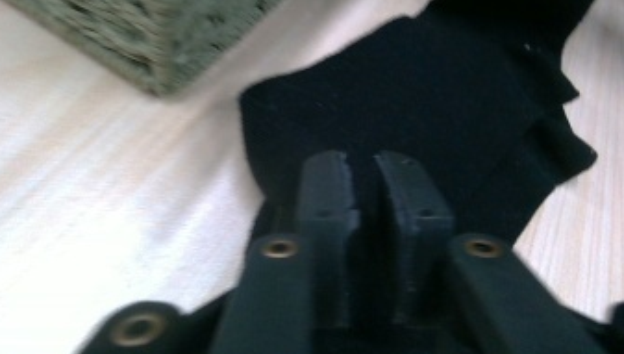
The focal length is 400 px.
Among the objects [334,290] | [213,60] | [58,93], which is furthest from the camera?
[213,60]

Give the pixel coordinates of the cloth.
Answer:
(428, 93)

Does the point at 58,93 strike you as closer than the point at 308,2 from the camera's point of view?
Yes

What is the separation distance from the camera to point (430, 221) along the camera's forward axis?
6.8 cm

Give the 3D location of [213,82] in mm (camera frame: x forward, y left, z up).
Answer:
(147, 36, 35)

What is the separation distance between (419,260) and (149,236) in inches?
3.15

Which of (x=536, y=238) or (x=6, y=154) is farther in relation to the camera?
(x=536, y=238)

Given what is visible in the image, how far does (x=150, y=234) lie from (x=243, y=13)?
0.087m

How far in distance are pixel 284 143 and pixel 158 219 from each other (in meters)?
0.043

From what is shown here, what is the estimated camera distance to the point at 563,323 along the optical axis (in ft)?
0.159

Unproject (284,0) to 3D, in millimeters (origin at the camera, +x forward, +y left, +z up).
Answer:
(178, 13, 80)

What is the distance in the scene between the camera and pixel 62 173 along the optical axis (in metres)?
0.117

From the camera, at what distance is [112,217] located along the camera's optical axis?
115 millimetres

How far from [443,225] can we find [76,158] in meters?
0.106

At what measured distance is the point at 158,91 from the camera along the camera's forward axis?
0.434 ft

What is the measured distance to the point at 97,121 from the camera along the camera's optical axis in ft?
0.416

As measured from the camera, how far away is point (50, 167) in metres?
0.116

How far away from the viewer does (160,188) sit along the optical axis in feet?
0.404
